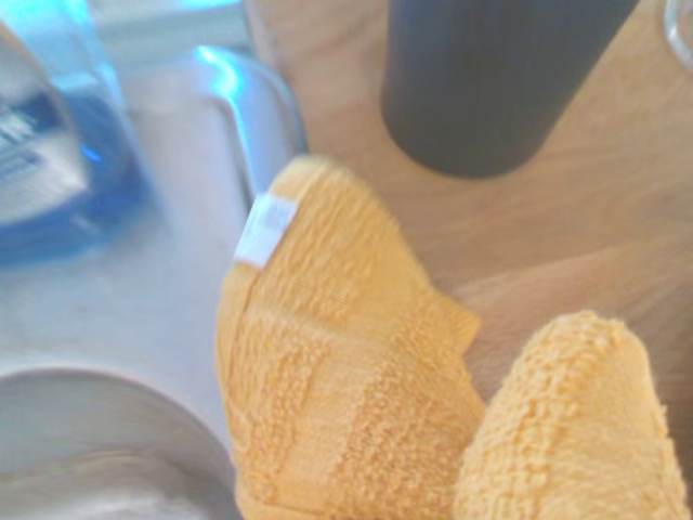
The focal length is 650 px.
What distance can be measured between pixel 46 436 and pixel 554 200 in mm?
210

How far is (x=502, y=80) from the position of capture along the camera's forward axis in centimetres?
20.0

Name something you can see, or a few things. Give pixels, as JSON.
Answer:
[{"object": "small white tag", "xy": [264, 230]}]

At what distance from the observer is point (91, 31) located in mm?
278

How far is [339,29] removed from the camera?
0.29 meters

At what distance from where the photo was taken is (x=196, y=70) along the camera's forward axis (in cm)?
27.3

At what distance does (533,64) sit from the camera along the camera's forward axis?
19.4 centimetres

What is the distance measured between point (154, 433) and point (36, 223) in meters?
0.09

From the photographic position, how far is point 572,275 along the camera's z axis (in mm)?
253

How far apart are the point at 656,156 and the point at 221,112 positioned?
0.18 metres

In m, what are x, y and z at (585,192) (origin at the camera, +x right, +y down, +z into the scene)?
(0.094, -0.029, 0.267)

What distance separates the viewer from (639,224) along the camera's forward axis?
0.26 m

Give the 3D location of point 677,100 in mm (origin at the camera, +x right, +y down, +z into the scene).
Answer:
(140, -71, 285)

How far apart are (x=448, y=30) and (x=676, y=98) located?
14.7cm

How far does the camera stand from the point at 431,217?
10.25 inches
